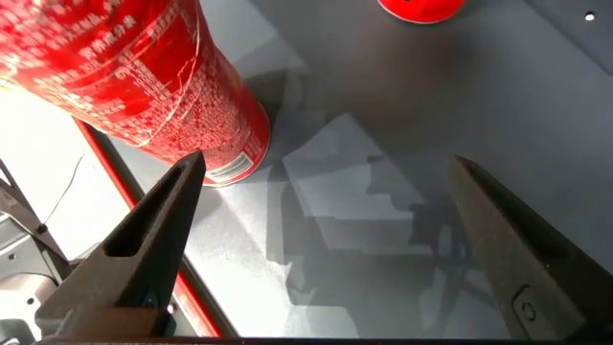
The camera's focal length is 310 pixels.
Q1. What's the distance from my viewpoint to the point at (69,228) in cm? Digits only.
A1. 39.7

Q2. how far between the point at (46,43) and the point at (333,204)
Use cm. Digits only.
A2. 16.8

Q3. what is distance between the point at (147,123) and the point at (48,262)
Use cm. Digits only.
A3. 35.5

